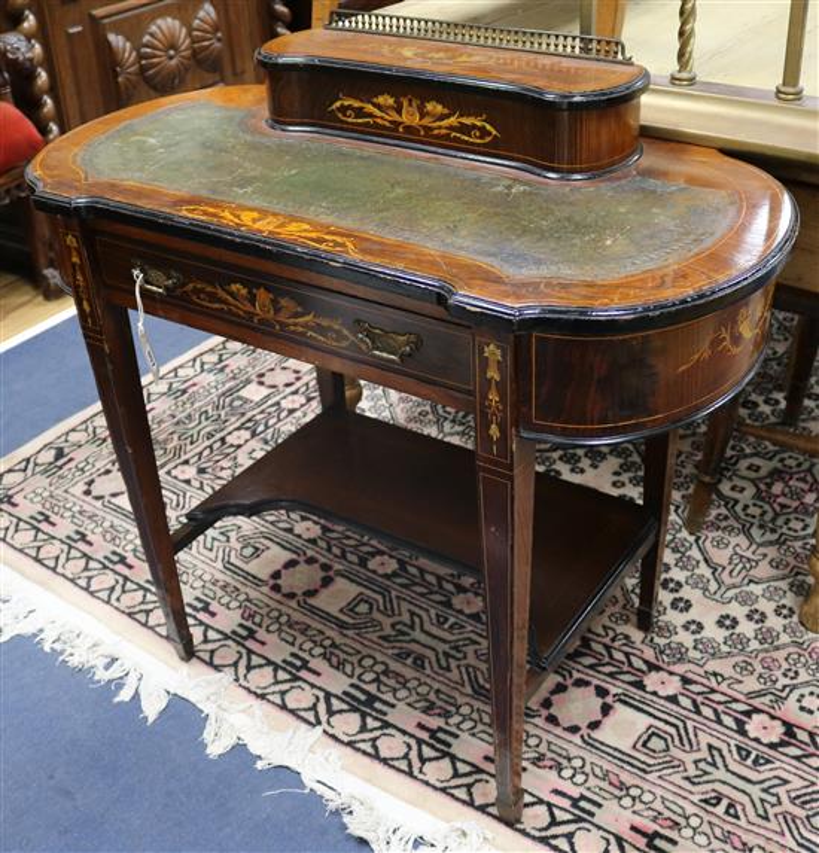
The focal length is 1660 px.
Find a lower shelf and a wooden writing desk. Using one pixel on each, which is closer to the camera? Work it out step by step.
Lower shelf: pixel (443, 514), depth ≈ 244.4 cm
Wooden writing desk: pixel (435, 331), depth ≈ 191.3 cm
Depths: 191.3 < 244.4
Answer: wooden writing desk
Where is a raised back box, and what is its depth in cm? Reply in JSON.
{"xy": [462, 91], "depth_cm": 210.8}
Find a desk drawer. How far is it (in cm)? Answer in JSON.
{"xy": [297, 313], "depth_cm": 203.1}
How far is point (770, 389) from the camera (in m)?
3.233
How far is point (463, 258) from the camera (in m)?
1.910
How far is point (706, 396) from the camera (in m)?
1.925
